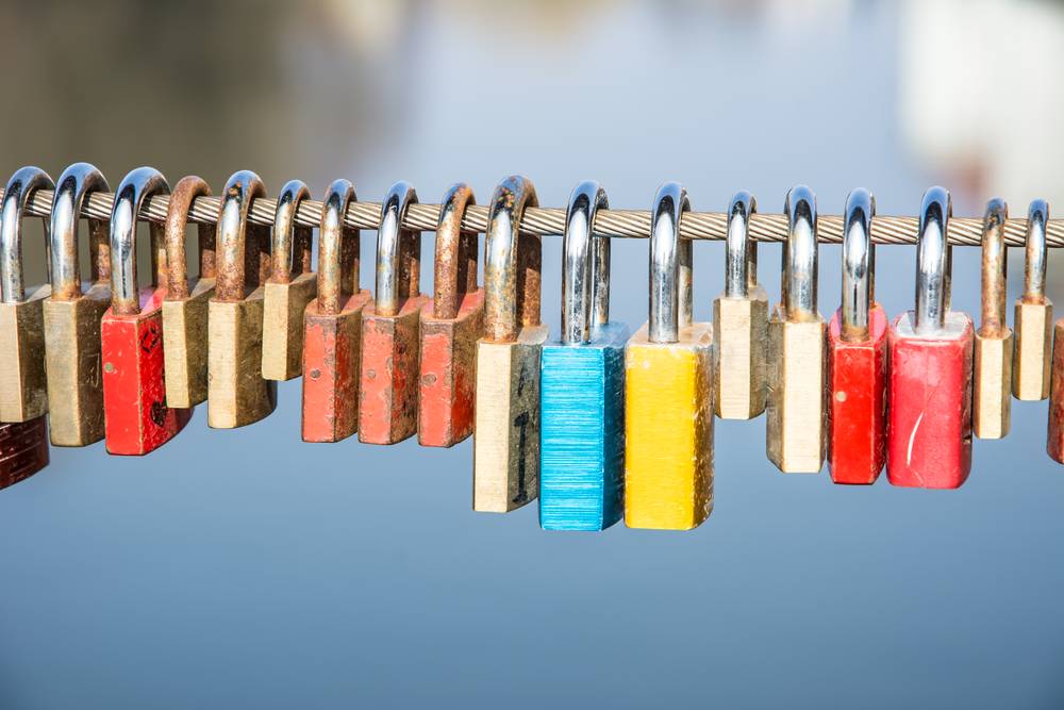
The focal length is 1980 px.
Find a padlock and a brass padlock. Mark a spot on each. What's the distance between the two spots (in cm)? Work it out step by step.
Padlock: at (669, 386), depth ≈ 40.2 cm
Brass padlock: at (508, 355), depth ≈ 40.9 cm
Gap in the image plane ≈ 3.4 cm
Depth gap = 40.9 - 40.2 = 0.7 cm
Distance = √(gap in the image plane² + depth gap²) = √(3.4² + 0.7²) = 3.5 cm
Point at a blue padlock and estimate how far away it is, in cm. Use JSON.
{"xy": [584, 385], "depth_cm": 40.5}
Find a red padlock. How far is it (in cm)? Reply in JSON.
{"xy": [931, 368], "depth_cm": 40.0}
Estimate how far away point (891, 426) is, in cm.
40.7
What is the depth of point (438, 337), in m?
0.420
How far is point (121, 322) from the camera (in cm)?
43.2
